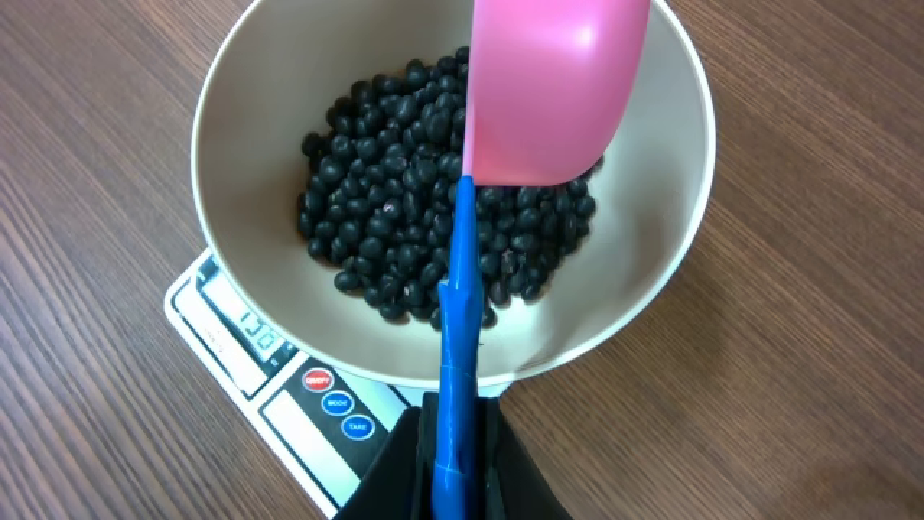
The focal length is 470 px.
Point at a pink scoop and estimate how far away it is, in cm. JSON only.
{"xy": [556, 48], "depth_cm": 10.5}
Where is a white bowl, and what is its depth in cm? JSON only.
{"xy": [306, 45], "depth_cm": 18.5}
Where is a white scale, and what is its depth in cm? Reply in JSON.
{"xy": [322, 412], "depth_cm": 21.3}
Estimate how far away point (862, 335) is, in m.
0.222
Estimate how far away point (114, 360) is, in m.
0.244
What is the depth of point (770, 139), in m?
0.247
